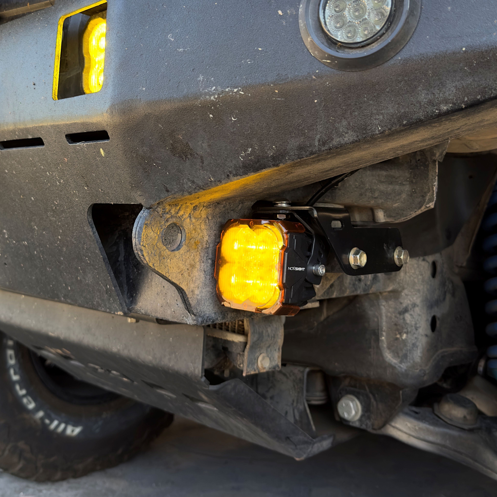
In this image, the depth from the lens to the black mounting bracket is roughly 26.7 in.
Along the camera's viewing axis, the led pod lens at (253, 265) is 25.2 in out.
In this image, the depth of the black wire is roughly 26.4 in.
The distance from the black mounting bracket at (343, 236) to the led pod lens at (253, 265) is 3.7 in.
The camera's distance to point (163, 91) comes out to 22.6 in.
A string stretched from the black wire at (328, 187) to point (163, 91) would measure 7.2 in.
